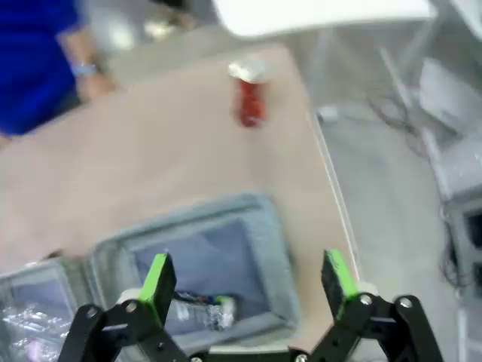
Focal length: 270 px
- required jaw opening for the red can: 4.4 cm.
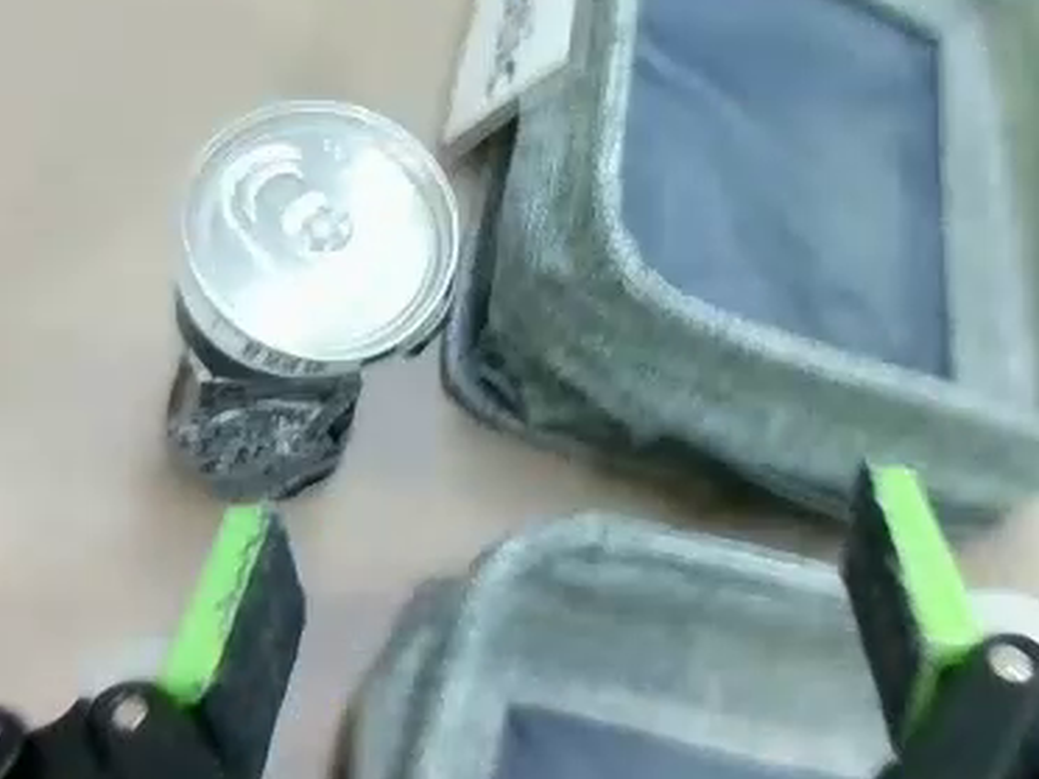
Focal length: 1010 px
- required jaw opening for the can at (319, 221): 5.0 cm.
